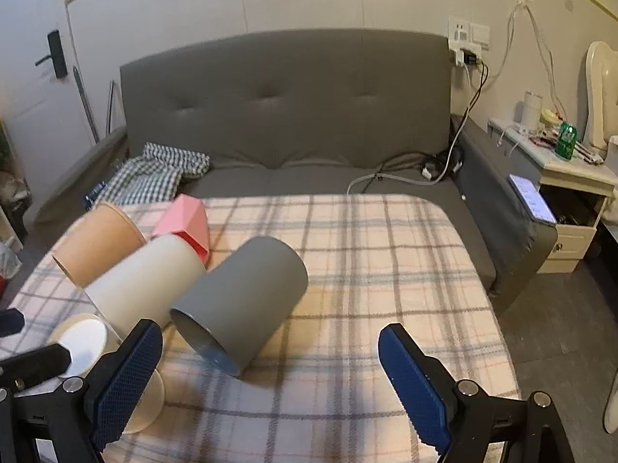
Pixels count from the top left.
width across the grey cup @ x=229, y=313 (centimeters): 6.5
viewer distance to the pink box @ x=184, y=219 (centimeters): 29.5
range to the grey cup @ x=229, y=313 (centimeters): 19.1
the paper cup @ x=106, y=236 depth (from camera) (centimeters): 27.4
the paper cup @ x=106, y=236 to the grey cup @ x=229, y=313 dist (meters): 0.173
